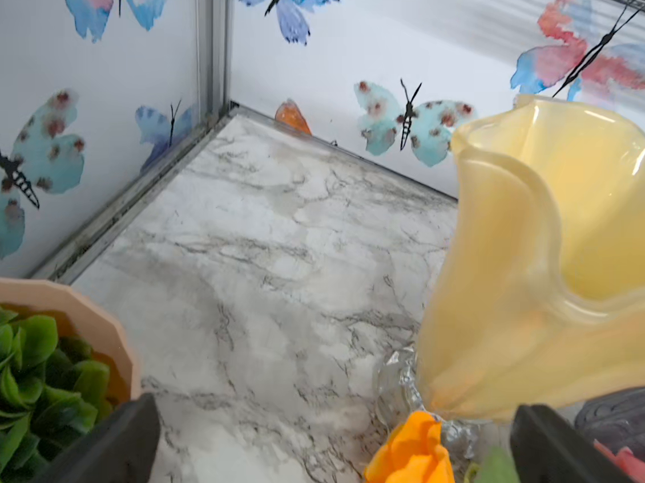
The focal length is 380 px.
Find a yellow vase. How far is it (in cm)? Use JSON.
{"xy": [619, 276], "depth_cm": 20.5}
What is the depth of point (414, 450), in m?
0.246
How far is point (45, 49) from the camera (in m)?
0.316
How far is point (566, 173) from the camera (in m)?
0.215
